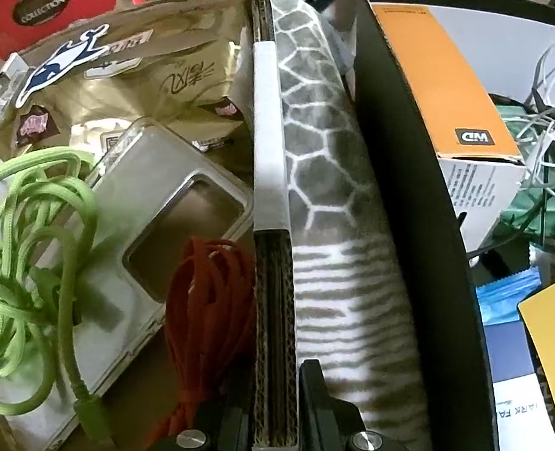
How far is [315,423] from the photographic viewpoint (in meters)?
0.079

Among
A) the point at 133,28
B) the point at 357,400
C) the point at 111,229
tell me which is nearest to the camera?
the point at 357,400

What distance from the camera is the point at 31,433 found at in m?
0.125

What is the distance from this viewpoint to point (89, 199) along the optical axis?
0.455ft

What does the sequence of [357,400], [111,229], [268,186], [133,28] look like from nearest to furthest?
[268,186], [357,400], [111,229], [133,28]

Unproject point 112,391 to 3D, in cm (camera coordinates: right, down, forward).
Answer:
(-6.9, 6.7, 13.2)

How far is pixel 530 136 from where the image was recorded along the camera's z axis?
0.567 feet

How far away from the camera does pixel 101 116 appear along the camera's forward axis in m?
0.159

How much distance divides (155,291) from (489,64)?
0.270m

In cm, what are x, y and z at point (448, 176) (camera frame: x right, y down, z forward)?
(6.1, -1.9, 12.5)

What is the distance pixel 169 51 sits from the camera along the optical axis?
15.5cm

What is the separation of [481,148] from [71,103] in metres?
0.182

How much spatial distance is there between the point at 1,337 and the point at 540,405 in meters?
0.241

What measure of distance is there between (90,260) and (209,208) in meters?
0.058

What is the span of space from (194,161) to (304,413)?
10.9 cm

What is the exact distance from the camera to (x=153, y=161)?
0.156 meters

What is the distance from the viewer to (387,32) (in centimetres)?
17.3

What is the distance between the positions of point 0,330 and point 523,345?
228mm

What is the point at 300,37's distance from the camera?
24.5 cm

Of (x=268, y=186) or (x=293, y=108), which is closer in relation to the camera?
(x=268, y=186)

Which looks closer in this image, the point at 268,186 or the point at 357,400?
the point at 268,186

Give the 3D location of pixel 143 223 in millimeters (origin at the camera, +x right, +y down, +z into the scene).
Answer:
(-56, -2, 149)
